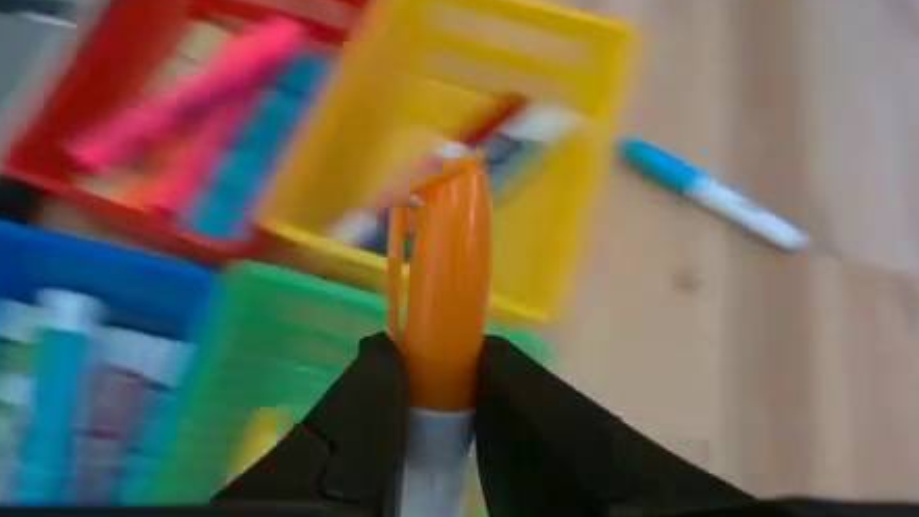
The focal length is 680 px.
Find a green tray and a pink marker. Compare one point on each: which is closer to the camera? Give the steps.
Green tray: pixel (290, 322), depth ≈ 25.5 cm
Pink marker: pixel (254, 55), depth ≈ 31.9 cm
Depths: 25.5 < 31.9
Closer to the camera: green tray
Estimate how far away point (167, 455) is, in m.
0.214
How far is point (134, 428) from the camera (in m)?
0.253
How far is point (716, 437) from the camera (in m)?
0.266
